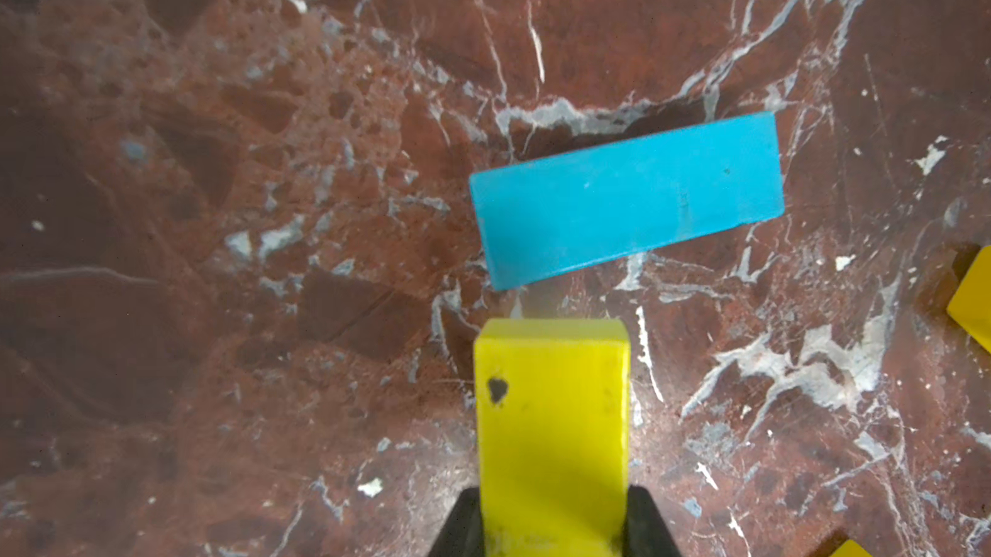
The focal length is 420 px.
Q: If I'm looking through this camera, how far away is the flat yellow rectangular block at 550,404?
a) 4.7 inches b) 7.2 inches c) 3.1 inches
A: c
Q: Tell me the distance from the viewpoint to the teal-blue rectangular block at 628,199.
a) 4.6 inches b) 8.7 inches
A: a
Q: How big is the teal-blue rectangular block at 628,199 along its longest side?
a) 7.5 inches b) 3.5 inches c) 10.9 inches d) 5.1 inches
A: b
